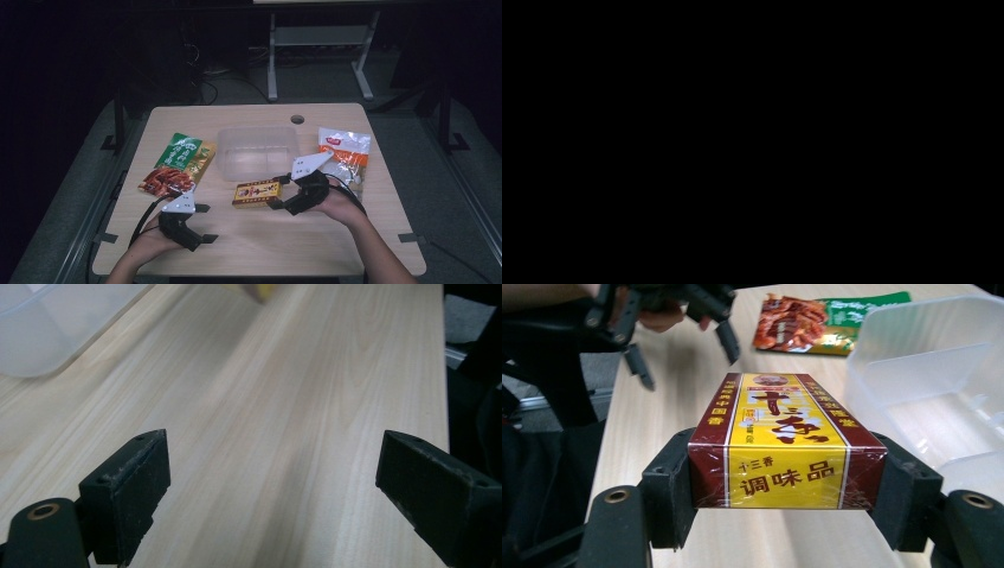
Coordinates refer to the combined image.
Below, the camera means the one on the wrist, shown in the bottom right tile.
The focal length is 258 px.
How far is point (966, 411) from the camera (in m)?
0.27
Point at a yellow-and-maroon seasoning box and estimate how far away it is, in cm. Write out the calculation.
Position in the image: (780, 444)
Opposite edges: (690, 439), (880, 442)
Size in the image = sqrt((880 - 690)**2 + (442 - 439)**2) = 190 px
Actual size ~ 5.9 cm
Depth = focal length * actual size / size in the image = 258 * 5.9 / 190 = 8.0 cm
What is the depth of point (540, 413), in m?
1.20
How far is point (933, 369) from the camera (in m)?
0.25
